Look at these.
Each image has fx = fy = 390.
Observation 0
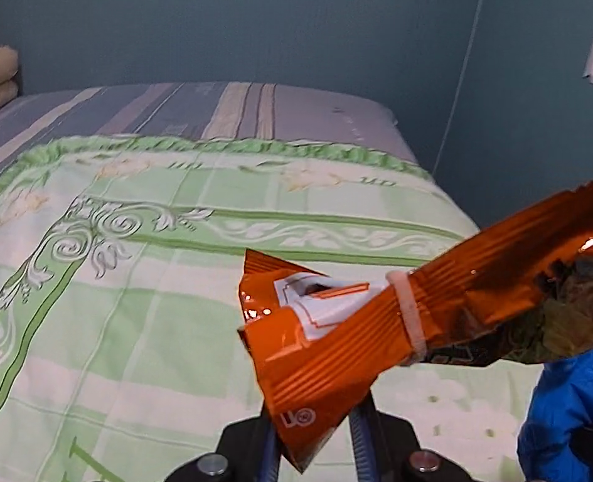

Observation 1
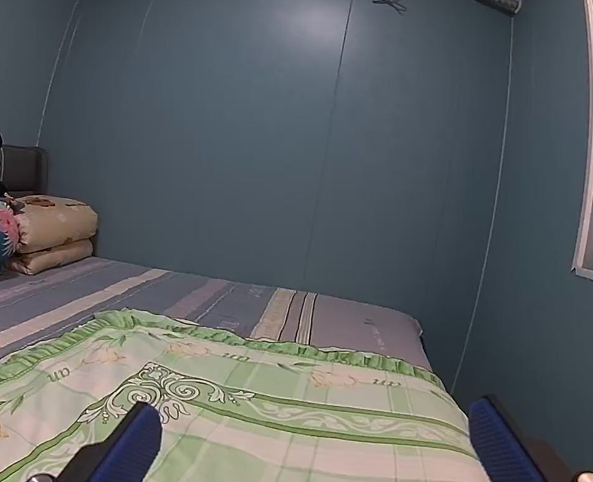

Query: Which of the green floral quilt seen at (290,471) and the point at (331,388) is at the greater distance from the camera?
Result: The point at (331,388)
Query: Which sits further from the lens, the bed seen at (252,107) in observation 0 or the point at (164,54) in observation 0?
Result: The point at (164,54) in observation 0
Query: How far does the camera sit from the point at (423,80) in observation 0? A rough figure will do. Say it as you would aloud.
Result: One hundred fifty-two centimetres
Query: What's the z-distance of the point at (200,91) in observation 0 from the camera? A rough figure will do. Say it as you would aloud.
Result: One hundred thirty-nine centimetres
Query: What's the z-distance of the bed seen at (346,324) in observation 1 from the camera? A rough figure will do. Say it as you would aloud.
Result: One hundred forty centimetres
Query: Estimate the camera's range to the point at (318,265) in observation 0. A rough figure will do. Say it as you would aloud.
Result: Forty-eight centimetres
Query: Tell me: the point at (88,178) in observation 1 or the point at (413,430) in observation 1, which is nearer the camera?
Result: The point at (413,430) in observation 1
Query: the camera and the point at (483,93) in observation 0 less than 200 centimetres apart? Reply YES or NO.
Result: YES
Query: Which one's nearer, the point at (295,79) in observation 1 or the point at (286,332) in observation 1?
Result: The point at (286,332) in observation 1
